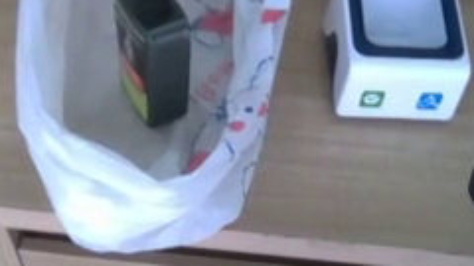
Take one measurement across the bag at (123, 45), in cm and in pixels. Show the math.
Real size ≈ 18.8 cm
Endpoints: (18, 45), (281, 45)
Size in pixels = 281 - 18 = 263 px
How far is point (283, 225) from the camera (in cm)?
47.8
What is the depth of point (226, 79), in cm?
55.0
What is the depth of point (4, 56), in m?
0.57
